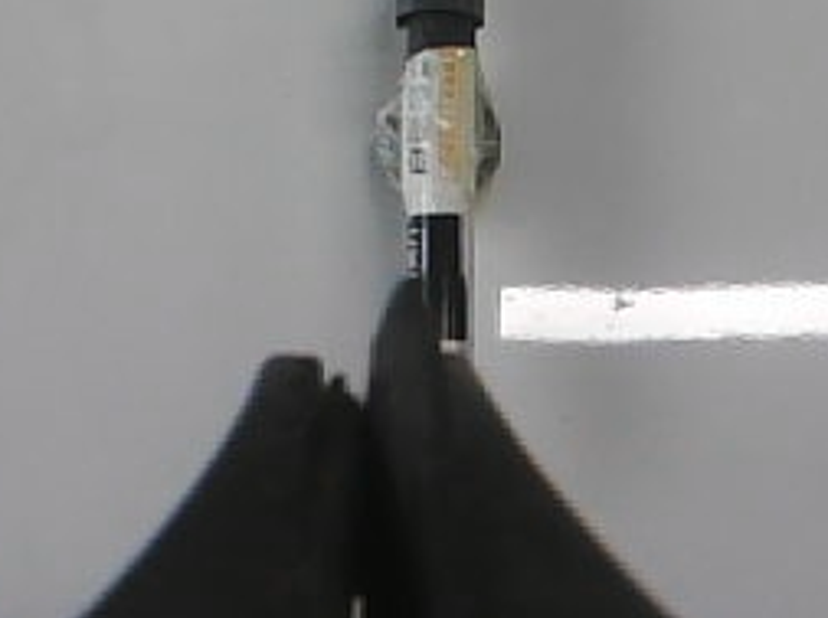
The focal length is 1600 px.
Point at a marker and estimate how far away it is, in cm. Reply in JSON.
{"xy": [446, 119], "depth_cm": 36.0}
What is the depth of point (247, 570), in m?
0.085
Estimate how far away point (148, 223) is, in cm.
38.2
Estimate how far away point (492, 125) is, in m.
0.379
